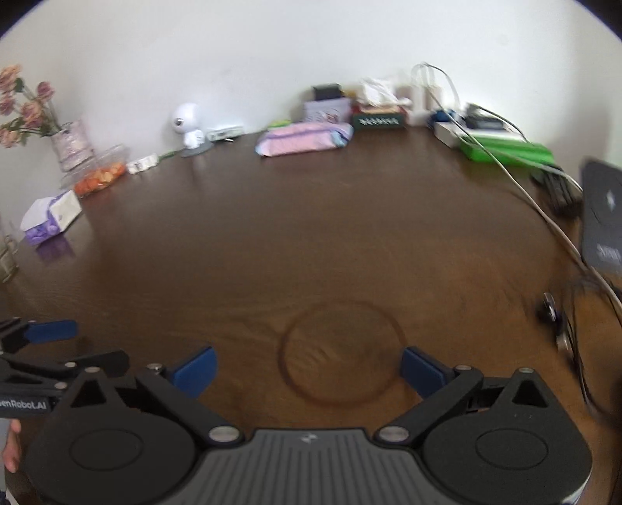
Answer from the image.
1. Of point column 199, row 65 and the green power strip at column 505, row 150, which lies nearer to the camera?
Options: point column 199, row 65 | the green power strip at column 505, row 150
the green power strip at column 505, row 150
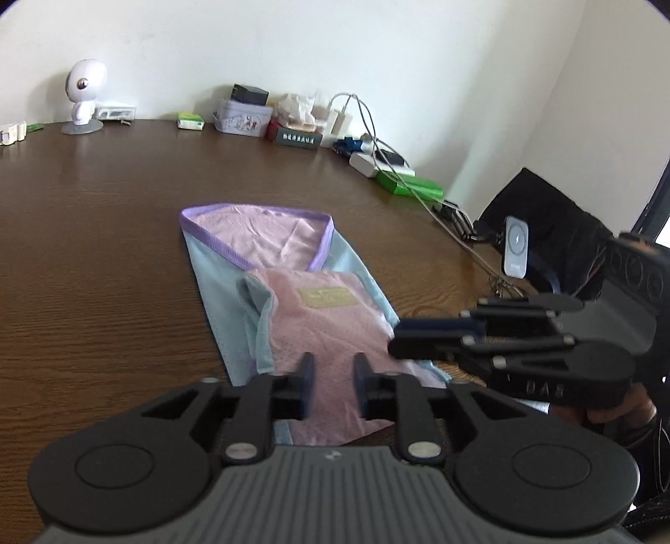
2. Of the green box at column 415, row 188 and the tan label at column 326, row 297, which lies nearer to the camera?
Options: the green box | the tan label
the tan label
